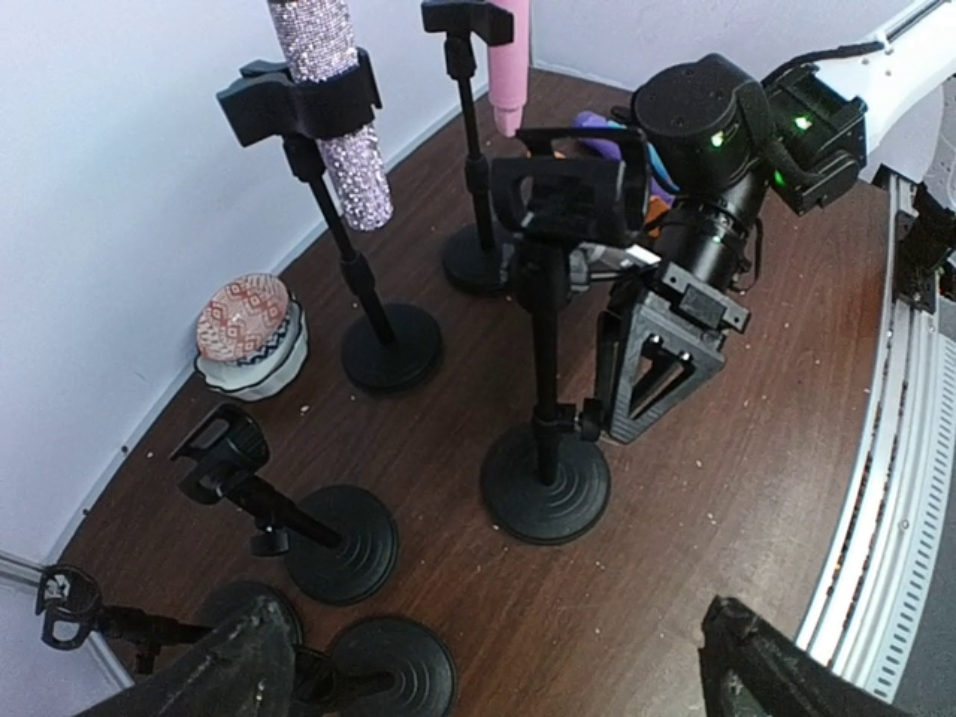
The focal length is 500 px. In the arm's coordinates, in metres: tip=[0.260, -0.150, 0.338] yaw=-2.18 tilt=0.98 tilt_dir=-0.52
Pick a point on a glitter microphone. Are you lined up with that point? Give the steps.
Glitter microphone: pixel (314, 29)
Going straight down, the gripper lands at: (545, 647)
Gap right in the picture ≈ -0.091 m
Gap up in the picture ≈ 0.254 m
Picture right, in the arm's axes = (cos(yaw), sin(yaw)) = (cos(-2.18), sin(-2.18)) = (-0.572, -0.820)
Picture up, in the arm's axes = (-sin(yaw), cos(yaw)) = (0.820, -0.572)
Move = gap right · picture right + gap up · picture up = -0.091 · (-0.572, -0.820) + 0.254 · (0.820, -0.572) = (0.260, -0.071) m
New position = tip + move = (0.260, -0.150) + (0.260, -0.071) = (0.520, -0.221) m
Distance to move = √(0.260² + (-0.071)²) = 0.270 m
Lined up (within 0.02 m)? 0.270 ≥ 0.02, so no
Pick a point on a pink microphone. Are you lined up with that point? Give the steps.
Pink microphone: pixel (510, 60)
Going straight down, the gripper lands at: (545, 647)
Gap right in the picture ≈ 0.002 m
Gap up in the picture ≈ 0.380 m
Picture right, in the arm's axes = (cos(yaw), sin(yaw)) = (cos(-2.18), sin(-2.18)) = (-0.572, -0.820)
Picture up, in the arm's axes = (-sin(yaw), cos(yaw)) = (0.820, -0.572)
Move = gap right · picture right + gap up · picture up = 0.002 · (-0.572, -0.820) + 0.380 · (0.820, -0.572) = (0.310, -0.219) m
New position = tip + move = (0.260, -0.150) + (0.310, -0.219) = (0.570, -0.369) m
Distance to move = √(0.310² + (-0.219)²) = 0.380 m
Lined up (within 0.02 m)? 0.380 ≥ 0.02, so no
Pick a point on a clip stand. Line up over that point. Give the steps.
Clip stand: pixel (339, 551)
Going straight down, the gripper lands at: (545, 647)
Gap right in the picture ≈ -0.174 m
Gap up in the picture ≈ 0.077 m
Picture right, in the arm's axes = (cos(yaw), sin(yaw)) = (cos(-2.18), sin(-2.18)) = (-0.572, -0.820)
Picture up, in the arm's axes = (-sin(yaw), cos(yaw)) = (0.820, -0.572)
Move = gap right · picture right + gap up · picture up = -0.174 · (-0.572, -0.820) + 0.077 · (0.820, -0.572) = (0.163, 0.099) m
New position = tip + move = (0.260, -0.150) + (0.163, 0.099) = (0.423, -0.051) m
Distance to move = √(0.163² + 0.099²) = 0.191 m
Lined up before moving (within 0.02 m)? 0.191 ≥ 0.02, so no
